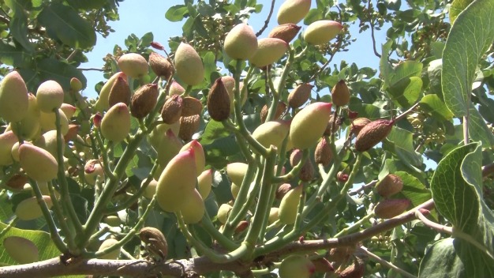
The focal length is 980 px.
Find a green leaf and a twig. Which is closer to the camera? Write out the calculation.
Green leaf: at (67, 26), depth ≈ 64.2 cm
Twig: at (433, 223), depth ≈ 36.2 cm
Depths: 36.2 < 64.2
Answer: twig
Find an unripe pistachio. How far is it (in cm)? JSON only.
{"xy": [177, 181], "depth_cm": 34.1}
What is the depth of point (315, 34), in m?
0.435
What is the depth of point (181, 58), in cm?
39.8
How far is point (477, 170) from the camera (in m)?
0.345
